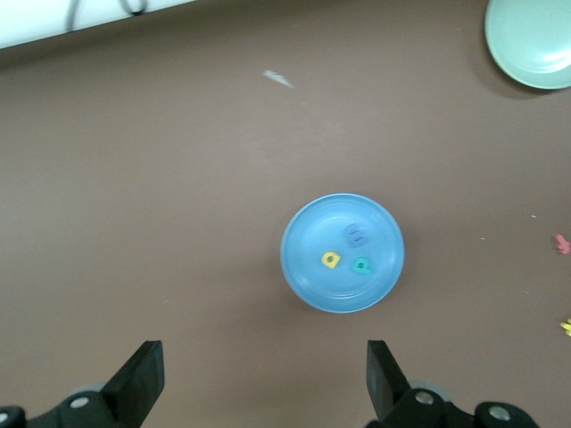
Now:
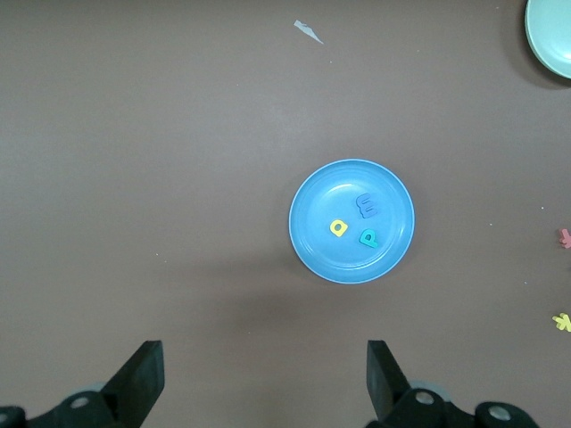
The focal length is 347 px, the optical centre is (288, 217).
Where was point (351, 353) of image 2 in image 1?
[359, 378]
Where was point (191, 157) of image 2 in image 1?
[185, 209]
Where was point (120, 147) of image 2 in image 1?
[121, 207]
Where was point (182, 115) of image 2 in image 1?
[172, 171]
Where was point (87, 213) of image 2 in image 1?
[98, 271]
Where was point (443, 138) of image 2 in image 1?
[423, 161]
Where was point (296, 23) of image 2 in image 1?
[266, 73]
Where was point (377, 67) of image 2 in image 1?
[349, 102]
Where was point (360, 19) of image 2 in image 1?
[327, 59]
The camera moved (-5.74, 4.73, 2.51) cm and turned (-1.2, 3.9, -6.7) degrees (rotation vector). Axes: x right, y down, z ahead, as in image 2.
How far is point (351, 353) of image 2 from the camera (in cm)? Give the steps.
Same point in image 1: (359, 378)
Lens distortion: small
Corrected for the turn = (359, 378) rotated by (1.2, -3.9, 6.7) degrees = (316, 373)
Parallax in x = 316 - 351 = -35 px
Pixels from centre = 316 - 288 = 28 px
Depth = (focal length * move right - pixels from centre * move ahead) / parallax = (347 * (-5.74) - 28 * 2.51) / (-35) = (-1991.78 - 70.28) / (-35) = -2062.06 / (-35) = 58.9 cm
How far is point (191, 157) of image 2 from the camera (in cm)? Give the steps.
Same point in image 1: (185, 209)
Lens distortion: small
Corrected for the turn = (185, 209) rotated by (1.2, -3.9, 6.7) degrees = (161, 188)
Parallax in y = 188 - 157 = 31 px
Pixels from centre = 188 - 217 = -29 px
Depth = (focal length * move down - pixels from centre * move ahead) / parallax = (347 * 4.73 - (-29) * 2.51) / 31 = (1641.31 - (-72.79)) / 31 = 1714.1 / 31 = 55.3 cm
